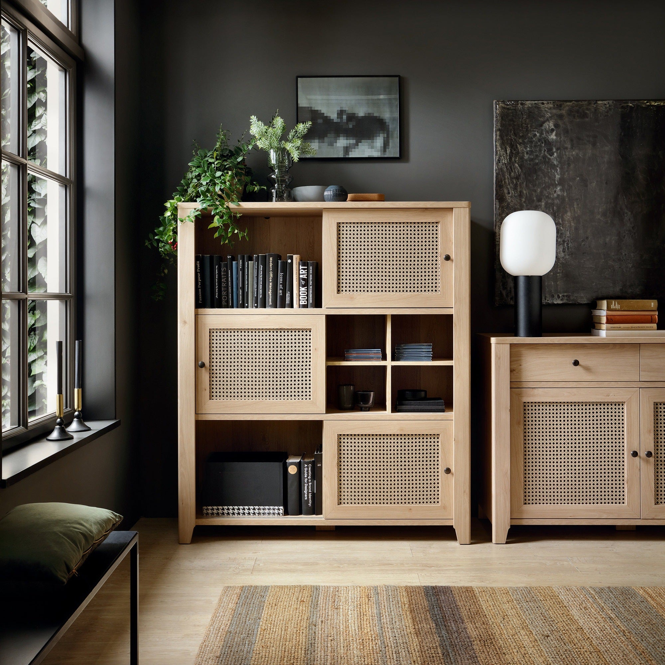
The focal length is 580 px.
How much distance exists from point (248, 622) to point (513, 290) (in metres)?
1.93

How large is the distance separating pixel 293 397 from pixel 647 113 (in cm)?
226

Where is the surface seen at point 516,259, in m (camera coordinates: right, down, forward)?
(0.83, -0.33, 2.64)

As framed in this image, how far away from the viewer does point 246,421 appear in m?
2.97

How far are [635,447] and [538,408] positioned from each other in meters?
0.46

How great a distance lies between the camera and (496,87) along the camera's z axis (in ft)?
9.70

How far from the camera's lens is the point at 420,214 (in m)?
2.60

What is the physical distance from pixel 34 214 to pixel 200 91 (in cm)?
115

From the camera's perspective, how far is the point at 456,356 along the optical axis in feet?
8.54

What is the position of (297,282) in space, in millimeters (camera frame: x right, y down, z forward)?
(-160, -225, 2646)

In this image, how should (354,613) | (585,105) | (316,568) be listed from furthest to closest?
1. (585,105)
2. (316,568)
3. (354,613)

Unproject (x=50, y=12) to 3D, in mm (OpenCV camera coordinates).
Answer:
(-1109, -1257, 2297)

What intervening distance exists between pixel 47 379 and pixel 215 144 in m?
1.42

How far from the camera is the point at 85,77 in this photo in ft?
8.52

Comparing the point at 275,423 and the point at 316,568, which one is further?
the point at 275,423

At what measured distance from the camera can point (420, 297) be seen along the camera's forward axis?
8.55ft

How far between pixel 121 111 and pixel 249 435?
1.66 metres

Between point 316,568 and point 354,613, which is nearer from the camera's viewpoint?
point 354,613

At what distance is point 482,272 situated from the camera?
9.79 feet

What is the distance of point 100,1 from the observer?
2596mm

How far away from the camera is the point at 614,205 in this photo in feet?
9.62

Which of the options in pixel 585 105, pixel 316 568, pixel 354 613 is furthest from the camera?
pixel 585 105
